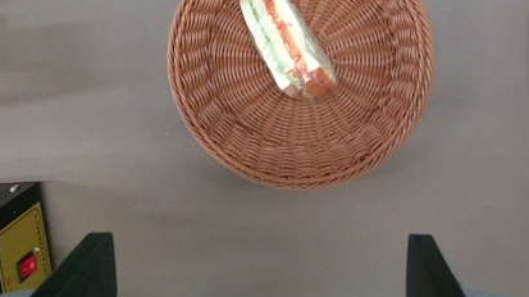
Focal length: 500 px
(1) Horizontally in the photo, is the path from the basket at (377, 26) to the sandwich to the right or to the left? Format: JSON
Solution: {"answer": "left"}
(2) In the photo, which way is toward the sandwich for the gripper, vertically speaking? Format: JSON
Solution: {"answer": "up"}
